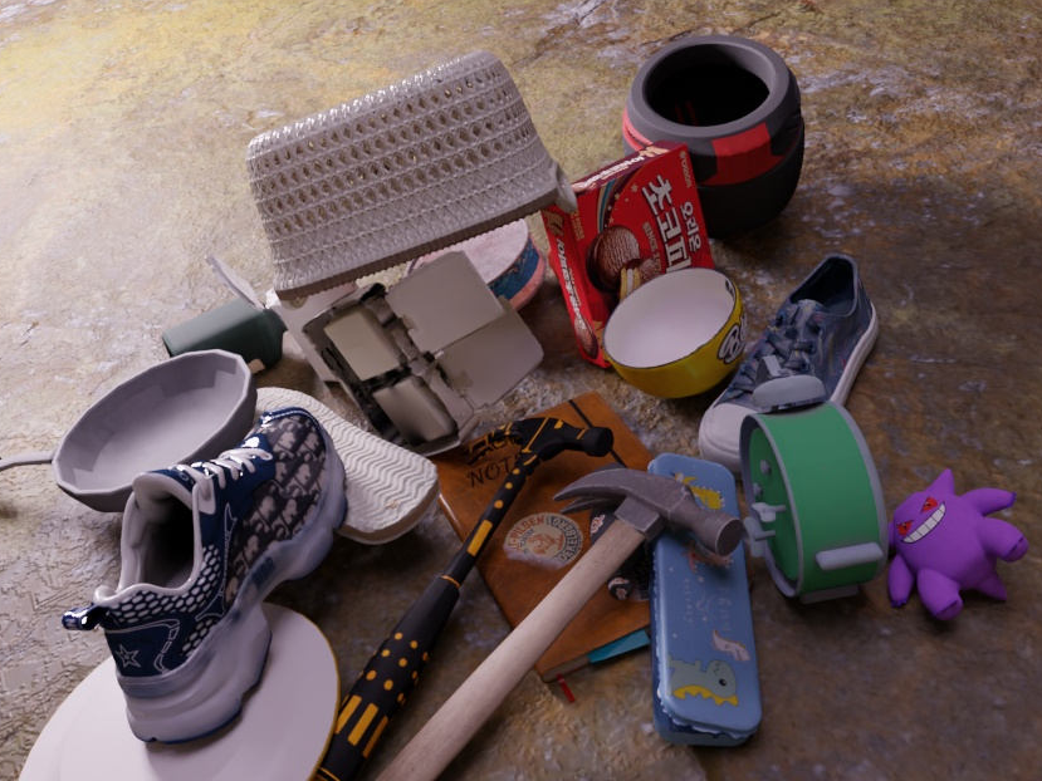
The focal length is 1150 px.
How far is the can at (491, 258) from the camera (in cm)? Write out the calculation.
Edge pixels: (405, 274), (527, 227)
True size parallel to the image plane ≈ 12.3 cm
Apparent size = √((527 - 405)² + (274 - 227)²) = 131 px
Depth = focal length · true size / apparent size = 1150 · 12.3 / 131 = 108.0 cm
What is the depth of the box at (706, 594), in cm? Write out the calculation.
Edge pixels: (693, 457), (710, 745)
True size parallel to the image plane ≈ 18.8 cm
Apparent size = √((710 - 693)² + (745 - 457)²) = 289 px
Depth = focal length · true size / apparent size = 1150 · 18.8 / 289 = 74.8 cm
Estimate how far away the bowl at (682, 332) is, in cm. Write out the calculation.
Edge pixels: (602, 336), (745, 336)
True size parallel to the image plane ≈ 11.7 cm
Apparent size = 745 - 602 = 143 px
Depth = focal length · true size / apparent size = 1150 · 11.7 / 143 = 94.1 cm
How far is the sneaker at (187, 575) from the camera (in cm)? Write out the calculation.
Edge pixels: (306, 411), (132, 732)
True size parallel to the image plane ≈ 24.4 cm
Apparent size = √((306 - 132)² + (732 - 411)²) = 365 px
Depth = focal length · true size / apparent size = 1150 · 24.4 / 365 = 76.9 cm
